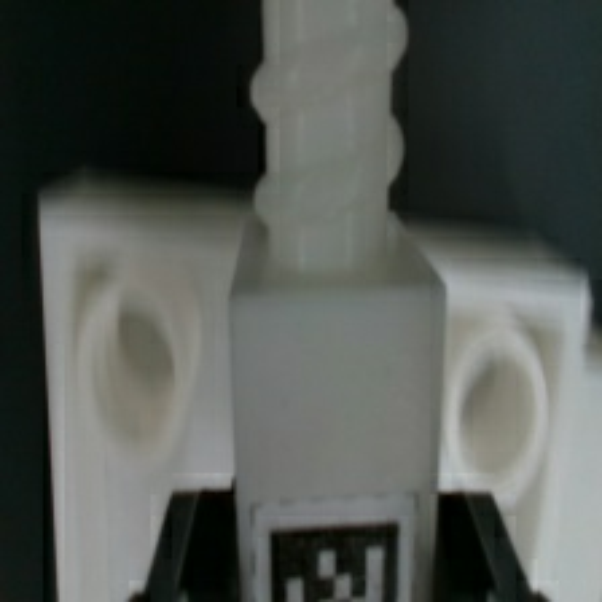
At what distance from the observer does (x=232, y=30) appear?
143 millimetres

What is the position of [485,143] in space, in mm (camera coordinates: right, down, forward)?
(65, -31, 153)

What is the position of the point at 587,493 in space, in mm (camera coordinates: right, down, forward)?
(114, 45, 173)

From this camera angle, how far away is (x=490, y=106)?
151 millimetres

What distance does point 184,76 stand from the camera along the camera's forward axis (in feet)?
0.474

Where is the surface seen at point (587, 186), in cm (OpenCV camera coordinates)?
(10.4, -2.3, 15.7)

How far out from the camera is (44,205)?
0.149 metres

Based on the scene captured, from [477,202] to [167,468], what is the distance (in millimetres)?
129

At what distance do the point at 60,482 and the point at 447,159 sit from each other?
150 mm

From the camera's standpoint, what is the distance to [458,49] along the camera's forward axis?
0.148 metres

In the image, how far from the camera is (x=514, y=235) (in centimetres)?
15.8

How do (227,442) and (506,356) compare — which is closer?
(506,356)

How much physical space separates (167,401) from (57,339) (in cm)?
3.9

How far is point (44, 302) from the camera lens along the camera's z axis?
0.153 m

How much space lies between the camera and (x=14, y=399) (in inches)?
6.28

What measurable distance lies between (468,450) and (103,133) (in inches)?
5.51

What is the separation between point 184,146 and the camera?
14.8cm

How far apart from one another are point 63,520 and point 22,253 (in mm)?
55
